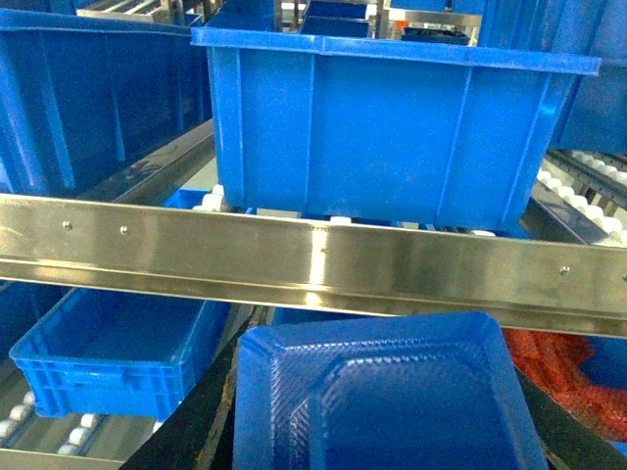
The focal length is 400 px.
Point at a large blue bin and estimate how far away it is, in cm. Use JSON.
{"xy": [377, 394], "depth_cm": 6.3}
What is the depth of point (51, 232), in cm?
36.0
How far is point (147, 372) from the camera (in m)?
0.704
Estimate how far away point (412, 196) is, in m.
0.392
